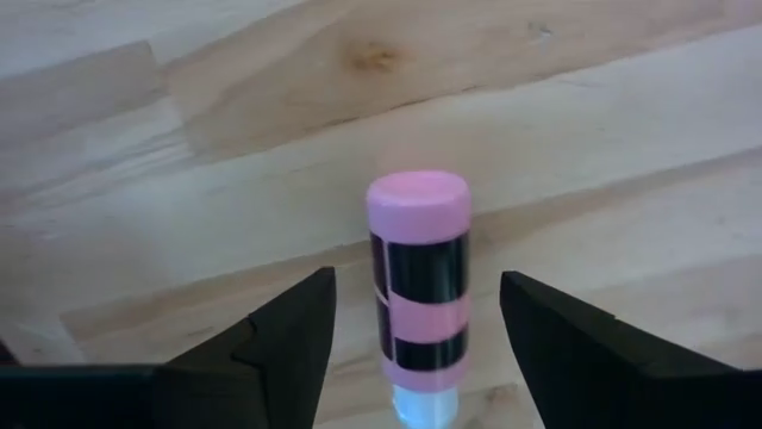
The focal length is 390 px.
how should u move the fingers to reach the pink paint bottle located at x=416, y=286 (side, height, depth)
0.0cm to the left / 0.7cm down / 1.1cm forward
